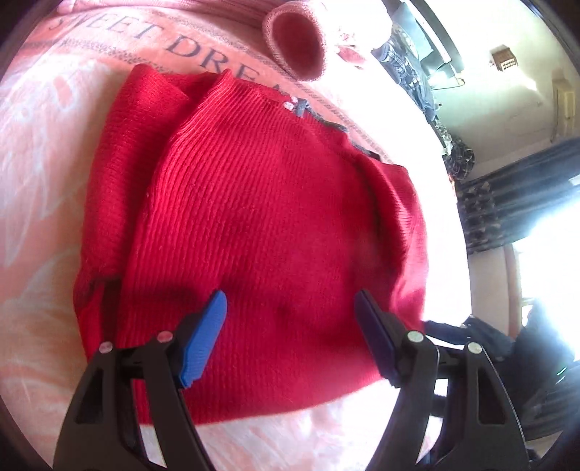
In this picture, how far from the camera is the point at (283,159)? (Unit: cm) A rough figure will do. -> 17cm
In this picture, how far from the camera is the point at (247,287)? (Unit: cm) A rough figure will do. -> 14cm
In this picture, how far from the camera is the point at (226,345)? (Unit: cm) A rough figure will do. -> 12cm
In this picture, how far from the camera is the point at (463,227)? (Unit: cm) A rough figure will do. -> 206cm
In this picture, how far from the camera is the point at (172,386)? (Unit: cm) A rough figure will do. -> 5cm
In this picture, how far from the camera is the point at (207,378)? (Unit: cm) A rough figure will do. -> 10cm
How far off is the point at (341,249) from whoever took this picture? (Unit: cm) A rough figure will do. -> 19cm
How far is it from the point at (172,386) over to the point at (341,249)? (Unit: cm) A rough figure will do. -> 17cm
